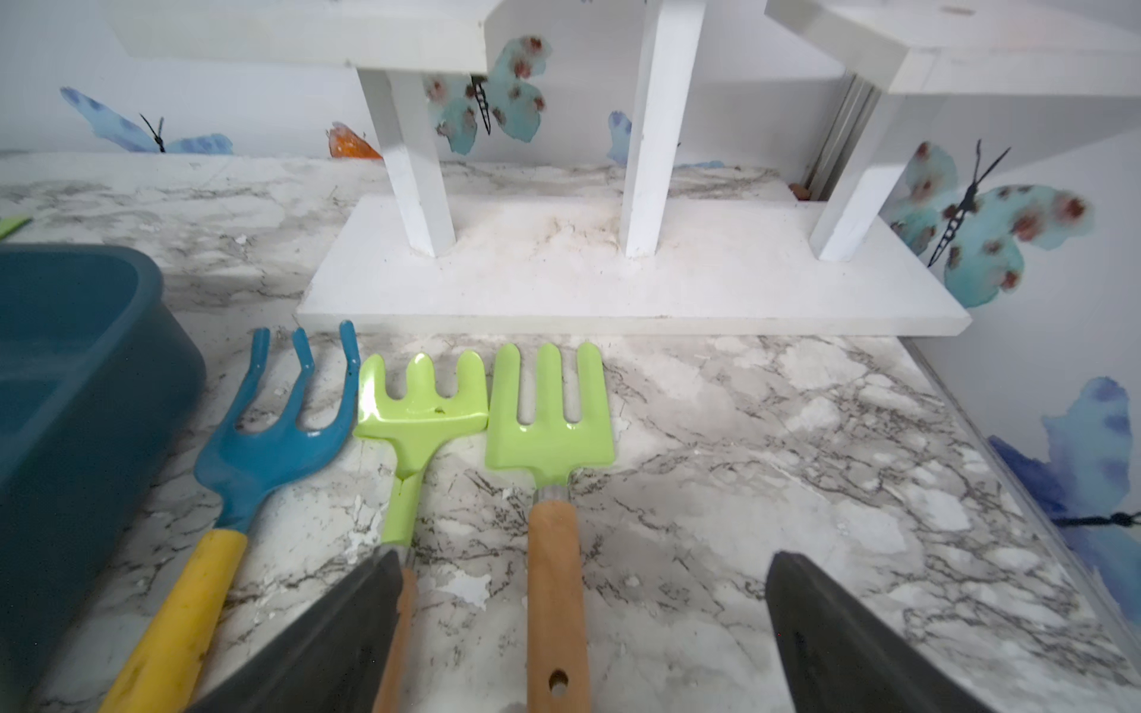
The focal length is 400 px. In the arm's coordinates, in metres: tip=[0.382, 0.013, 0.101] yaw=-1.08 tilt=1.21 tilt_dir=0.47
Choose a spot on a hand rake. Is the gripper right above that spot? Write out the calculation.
Hand rake: pixel (552, 447)
Spot straight below the gripper: (565, 641)
Gap right in the image ≈ -0.008 m
Gap up in the image ≈ 0.087 m
Image right, in the arm's axes = (cos(yaw), sin(yaw)) = (cos(-1.08), sin(-1.08)) = (0.471, -0.882)
Image up, in the arm's axes = (-sin(yaw), cos(yaw)) = (0.882, 0.471)
Move = gap right * image right + gap up * image up = -0.008 * (0.471, -0.882) + 0.087 * (0.882, 0.471) = (0.073, 0.048) m
Goal = tip + move = (0.382, 0.013) + (0.073, 0.048) = (0.455, 0.061) m
Distance to move = sqrt(0.073^2 + 0.048^2) = 0.087 m
Lined up (within 0.02 m)? 0.087 >= 0.02, so no
